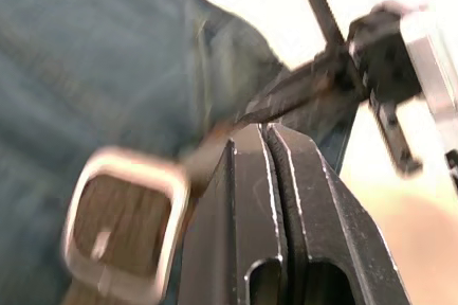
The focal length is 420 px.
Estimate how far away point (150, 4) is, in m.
0.315
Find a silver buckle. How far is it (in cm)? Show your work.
Location: (151, 288)
Edges: (67, 212), (177, 240)
Size in the image = sqrt((177 - 67)^2 + (240 - 212)^2) = 114 px
Actual size ≈ 4.6 cm
Depth = focal length * actual size / size in the image = 420 * 4.6 / 114 = 16.9 cm
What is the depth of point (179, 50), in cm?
28.9
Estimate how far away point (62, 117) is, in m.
0.206
